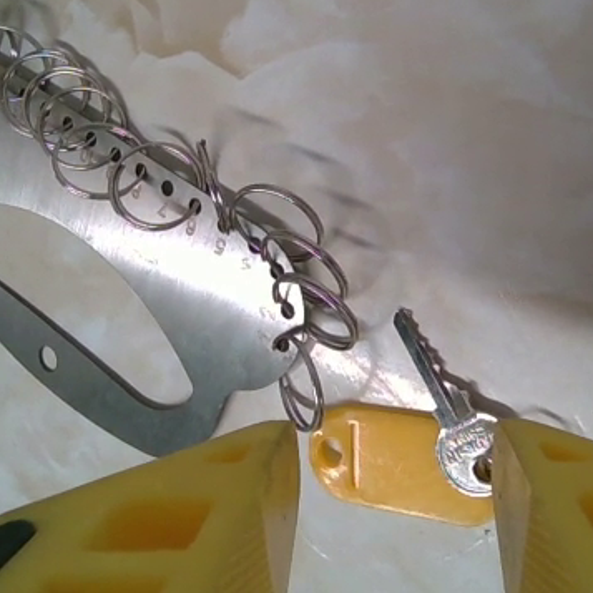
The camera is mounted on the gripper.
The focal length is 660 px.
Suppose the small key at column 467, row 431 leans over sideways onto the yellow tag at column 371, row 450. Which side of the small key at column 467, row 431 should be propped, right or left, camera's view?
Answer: Left.
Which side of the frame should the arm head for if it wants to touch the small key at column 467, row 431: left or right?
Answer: Right.
